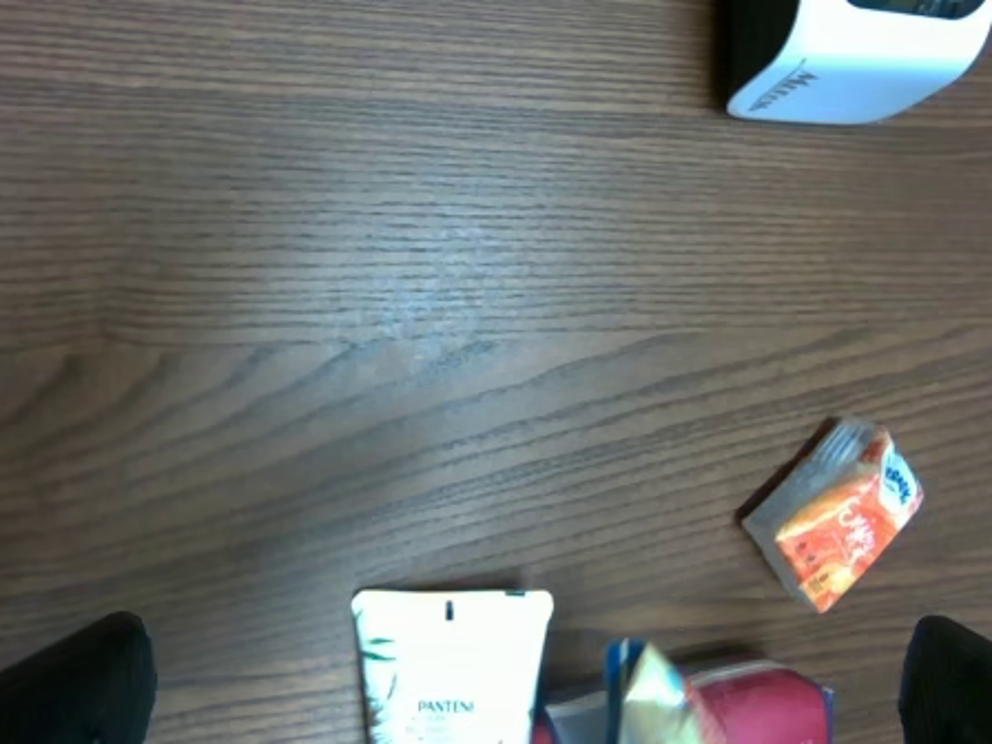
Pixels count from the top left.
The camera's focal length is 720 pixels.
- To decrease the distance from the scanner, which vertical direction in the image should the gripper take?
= up
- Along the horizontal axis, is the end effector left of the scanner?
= yes
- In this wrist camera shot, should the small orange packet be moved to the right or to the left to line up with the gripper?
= left
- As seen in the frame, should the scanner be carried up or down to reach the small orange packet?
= down
